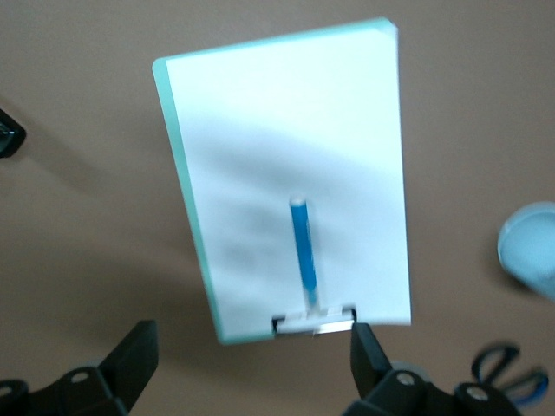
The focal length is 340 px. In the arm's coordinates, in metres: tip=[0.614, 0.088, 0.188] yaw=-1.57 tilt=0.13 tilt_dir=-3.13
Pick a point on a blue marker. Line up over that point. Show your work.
Blue marker: at (299, 212)
Where the gripper would land: (266, 222)
Offset right in the picture ≈ 0.033 m
Offset up in the picture ≈ 0.011 m
Picture right, in the arm's axes = (cos(yaw), sin(yaw)) = (cos(-1.57), sin(-1.57)) = (0.001, -1.000)
Picture up, in the arm's axes = (-sin(yaw), cos(yaw)) = (1.000, 0.001)
Move = offset right × picture right + offset up × picture up = 0.033 × (0.001, -1.000) + 0.011 × (1.000, 0.001) = (0.011, -0.033) m
Goal = tip + move = (0.614, 0.088) + (0.011, -0.033) = (0.625, 0.055) m
Distance to move = √(0.011² + (-0.033)²) = 0.035 m
Lined up to begin with (within 0.02 m)? 0.035 ≥ 0.02, so no
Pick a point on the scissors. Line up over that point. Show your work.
Scissors: at (526, 389)
Where the gripper would land: (266, 222)
Offset right in the picture ≈ 0.312 m
Offset up in the picture ≈ -0.217 m
Picture right, in the arm's axes = (cos(yaw), sin(yaw)) = (cos(-1.57), sin(-1.57)) = (0.001, -1.000)
Picture up, in the arm's axes = (-sin(yaw), cos(yaw)) = (1.000, 0.001)
Move = offset right × picture right + offset up × picture up = 0.312 × (0.001, -1.000) + (-0.217) × (1.000, 0.001) = (-0.217, -0.312) m
Goal = tip + move = (0.614, 0.088) + (-0.217, -0.312) = (0.397, -0.224) m
Distance to move = √((-0.217)² + (-0.312)²) = 0.380 m
Lined up to begin with (within 0.02 m)? 0.380 ≥ 0.02, so no
